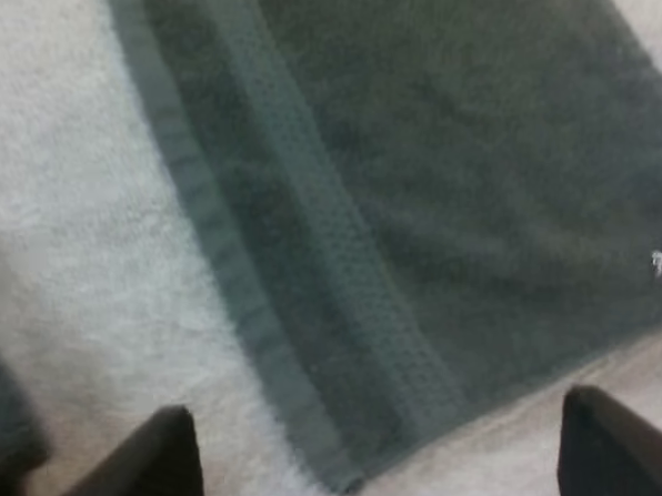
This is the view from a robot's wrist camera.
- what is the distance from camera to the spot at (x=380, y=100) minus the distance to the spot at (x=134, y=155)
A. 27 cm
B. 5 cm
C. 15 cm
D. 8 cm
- B
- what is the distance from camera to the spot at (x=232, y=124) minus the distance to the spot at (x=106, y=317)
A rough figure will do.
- 5 cm
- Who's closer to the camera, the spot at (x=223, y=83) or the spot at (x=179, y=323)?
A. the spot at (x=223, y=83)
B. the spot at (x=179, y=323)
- B
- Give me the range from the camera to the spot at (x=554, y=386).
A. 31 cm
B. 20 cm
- A
